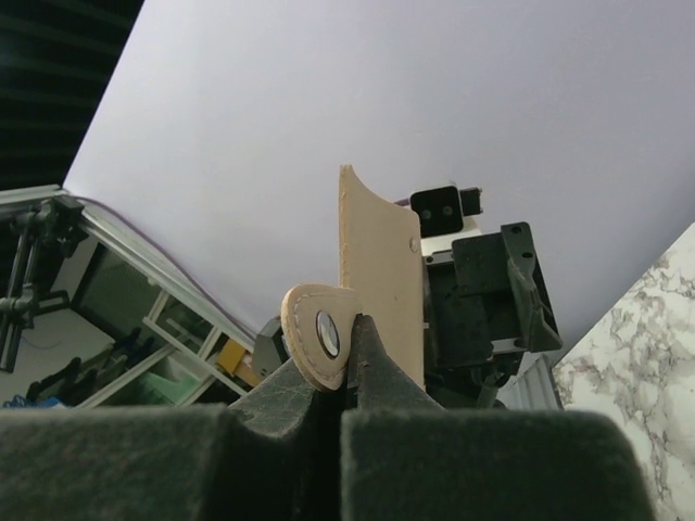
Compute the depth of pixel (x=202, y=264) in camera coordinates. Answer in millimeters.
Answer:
Pixel (x=202, y=264) sits about 914 millimeters away.
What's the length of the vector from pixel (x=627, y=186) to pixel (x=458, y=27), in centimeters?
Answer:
Best guess: 34.7 centimeters.
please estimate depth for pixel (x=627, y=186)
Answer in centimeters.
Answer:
I'd say 68.7 centimeters.
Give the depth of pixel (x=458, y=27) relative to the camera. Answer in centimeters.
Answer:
I'd say 69.4 centimeters.
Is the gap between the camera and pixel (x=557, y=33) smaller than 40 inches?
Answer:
yes
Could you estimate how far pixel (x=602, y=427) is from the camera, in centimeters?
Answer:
Maybe 3.2 centimeters.
